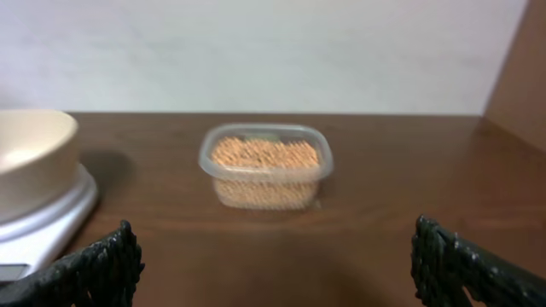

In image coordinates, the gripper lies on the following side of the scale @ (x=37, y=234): right.
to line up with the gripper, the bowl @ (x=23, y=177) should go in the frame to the right.
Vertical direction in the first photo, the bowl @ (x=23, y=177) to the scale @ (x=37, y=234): down.
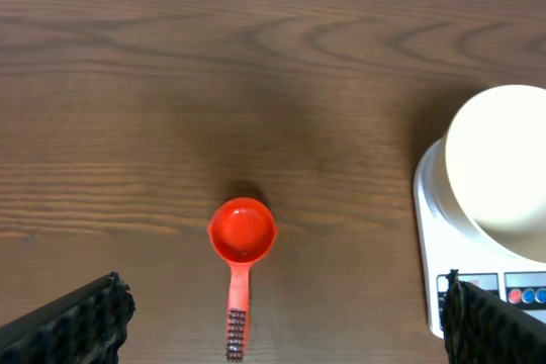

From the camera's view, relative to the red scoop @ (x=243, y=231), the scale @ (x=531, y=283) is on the right.
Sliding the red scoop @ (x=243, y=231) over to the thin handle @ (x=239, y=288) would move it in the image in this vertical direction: down.
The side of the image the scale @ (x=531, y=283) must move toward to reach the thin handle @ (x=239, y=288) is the left.
